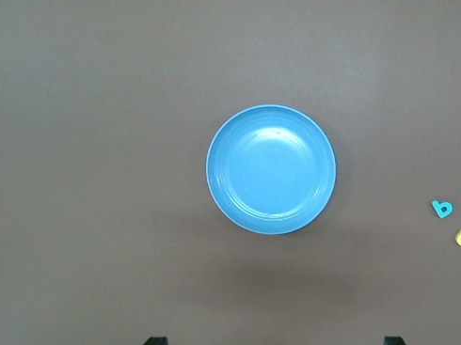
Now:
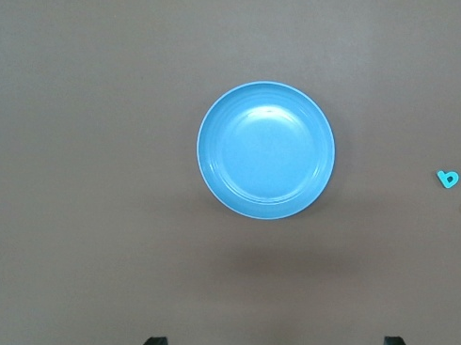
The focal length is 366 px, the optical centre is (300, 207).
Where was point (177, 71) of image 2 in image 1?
[194, 90]
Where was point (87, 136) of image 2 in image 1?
[105, 143]
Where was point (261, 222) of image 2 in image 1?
[260, 236]
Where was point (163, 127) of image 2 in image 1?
[176, 140]
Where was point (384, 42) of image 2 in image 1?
[388, 77]
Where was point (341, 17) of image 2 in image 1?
[351, 52]
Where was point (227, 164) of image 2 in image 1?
[233, 178]
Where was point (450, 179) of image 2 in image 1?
[444, 209]
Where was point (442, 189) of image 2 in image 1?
[436, 218]
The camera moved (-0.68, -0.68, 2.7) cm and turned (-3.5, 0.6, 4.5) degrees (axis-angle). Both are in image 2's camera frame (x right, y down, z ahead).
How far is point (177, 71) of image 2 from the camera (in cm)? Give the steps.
In image 1: (194, 90)
Lens distortion: small
With the camera's turn undone = (194, 90) rotated by (3.5, -0.6, -4.5) degrees = (178, 74)
Shift in y = 74 - 71 = 3 px, too small to triangulate
Depth by eye ≈ 51.9 cm
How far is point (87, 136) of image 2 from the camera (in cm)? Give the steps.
In image 1: (105, 143)
Lens distortion: small
With the camera's turn undone = (105, 143) rotated by (3.5, -0.6, -4.5) degrees = (92, 135)
Shift in x = 92 - 87 = 5 px, too small to triangulate
Depth by eye ≈ 54.0 cm
